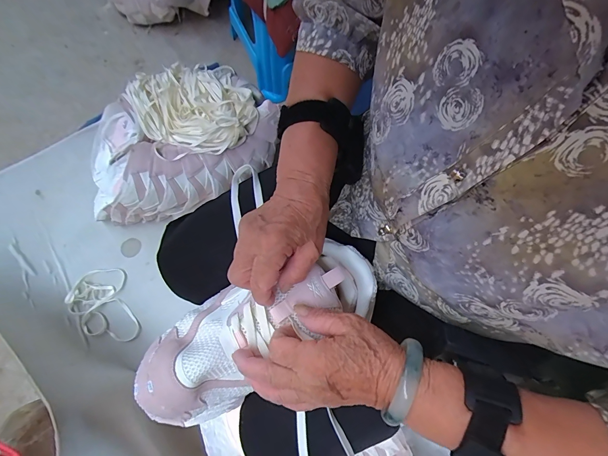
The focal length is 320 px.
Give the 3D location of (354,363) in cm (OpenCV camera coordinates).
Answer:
(3.8, 10.2, 23.9)

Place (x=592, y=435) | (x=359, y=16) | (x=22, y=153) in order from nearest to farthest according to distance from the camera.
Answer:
(x=592, y=435) → (x=359, y=16) → (x=22, y=153)

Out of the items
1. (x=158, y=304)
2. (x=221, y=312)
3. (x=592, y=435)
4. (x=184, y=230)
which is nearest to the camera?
(x=592, y=435)

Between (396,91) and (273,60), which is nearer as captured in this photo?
(396,91)

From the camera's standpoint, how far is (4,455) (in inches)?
16.40

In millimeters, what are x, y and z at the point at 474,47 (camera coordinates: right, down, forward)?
(103, -109, 191)

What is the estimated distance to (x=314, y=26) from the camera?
0.966ft

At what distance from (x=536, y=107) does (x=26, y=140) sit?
1225mm

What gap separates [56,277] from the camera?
77.0 cm

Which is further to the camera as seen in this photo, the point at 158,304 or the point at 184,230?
the point at 158,304

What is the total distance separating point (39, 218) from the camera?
811 mm

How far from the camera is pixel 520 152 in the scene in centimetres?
17.9

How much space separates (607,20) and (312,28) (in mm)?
227

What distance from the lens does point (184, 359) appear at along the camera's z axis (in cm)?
29.4

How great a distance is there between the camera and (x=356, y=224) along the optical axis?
35.7 centimetres

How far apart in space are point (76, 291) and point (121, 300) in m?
0.106

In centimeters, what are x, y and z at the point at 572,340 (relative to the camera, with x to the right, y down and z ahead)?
(17.6, 7.4, 20.8)

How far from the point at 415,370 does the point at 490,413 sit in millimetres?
52

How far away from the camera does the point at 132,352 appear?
721 mm

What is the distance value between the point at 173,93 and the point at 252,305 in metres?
0.601

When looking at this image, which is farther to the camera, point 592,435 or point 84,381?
point 84,381

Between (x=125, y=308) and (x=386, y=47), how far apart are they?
77.6 cm

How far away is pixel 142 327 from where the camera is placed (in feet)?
2.420
